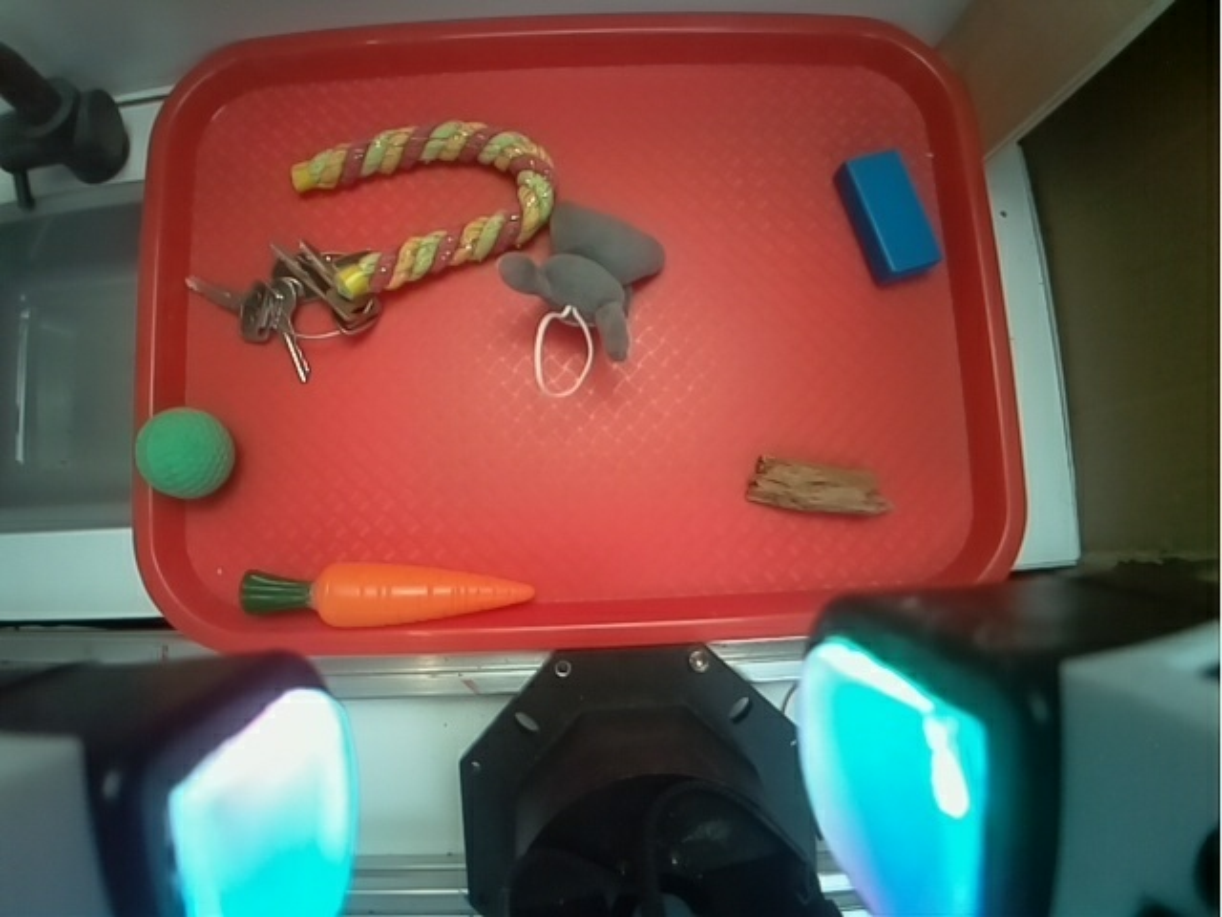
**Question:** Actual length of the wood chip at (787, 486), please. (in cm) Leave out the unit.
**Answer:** 6.0

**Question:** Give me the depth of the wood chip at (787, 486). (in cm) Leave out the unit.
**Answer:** 28.3

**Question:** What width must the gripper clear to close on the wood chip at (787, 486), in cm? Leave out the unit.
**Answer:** 2.1

